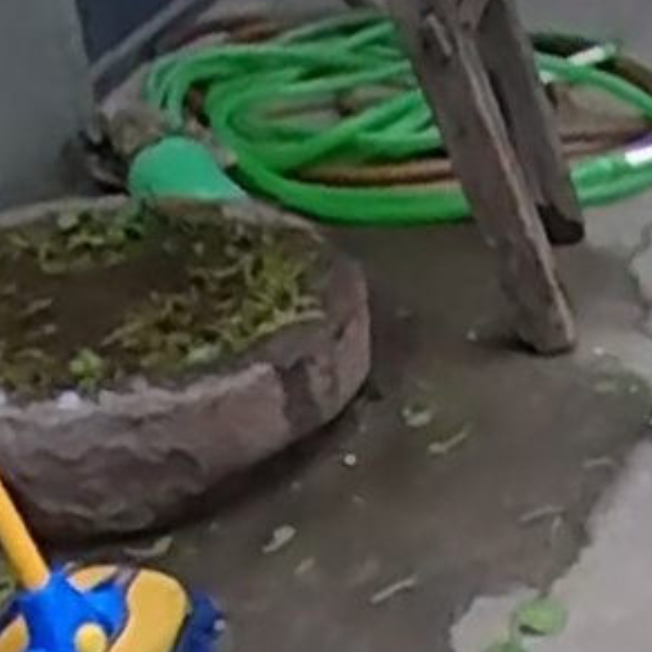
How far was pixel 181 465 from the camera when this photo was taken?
1321 mm

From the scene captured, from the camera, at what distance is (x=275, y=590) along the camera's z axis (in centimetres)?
129.0

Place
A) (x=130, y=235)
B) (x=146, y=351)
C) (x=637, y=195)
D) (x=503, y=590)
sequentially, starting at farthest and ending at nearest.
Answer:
(x=637, y=195)
(x=130, y=235)
(x=146, y=351)
(x=503, y=590)

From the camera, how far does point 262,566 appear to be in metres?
1.330

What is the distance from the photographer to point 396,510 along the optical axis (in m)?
1.384

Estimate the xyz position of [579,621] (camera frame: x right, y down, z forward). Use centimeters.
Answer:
(20.3, 23.7, 120.7)

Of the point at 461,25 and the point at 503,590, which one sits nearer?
the point at 503,590

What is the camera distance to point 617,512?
1317 mm

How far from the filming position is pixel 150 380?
4.438ft

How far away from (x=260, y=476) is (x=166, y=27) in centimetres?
110.1

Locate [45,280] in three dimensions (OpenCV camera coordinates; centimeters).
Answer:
(-27.9, -4.4, 157.9)

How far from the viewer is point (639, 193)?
6.289 feet

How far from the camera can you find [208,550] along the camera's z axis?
135.2cm

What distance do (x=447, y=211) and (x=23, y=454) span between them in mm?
754

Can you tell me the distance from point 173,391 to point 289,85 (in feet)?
3.403

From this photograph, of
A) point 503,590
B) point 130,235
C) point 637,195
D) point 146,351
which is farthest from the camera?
point 637,195

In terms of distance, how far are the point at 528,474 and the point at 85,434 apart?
15.86 inches

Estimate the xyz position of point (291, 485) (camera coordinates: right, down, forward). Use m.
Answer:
(-0.033, 0.150, 1.445)

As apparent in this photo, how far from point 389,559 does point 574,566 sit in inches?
6.32

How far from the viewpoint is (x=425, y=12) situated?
146.9 centimetres

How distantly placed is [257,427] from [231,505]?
0.292 ft

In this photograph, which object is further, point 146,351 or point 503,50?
point 503,50

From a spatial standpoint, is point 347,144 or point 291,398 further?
point 347,144
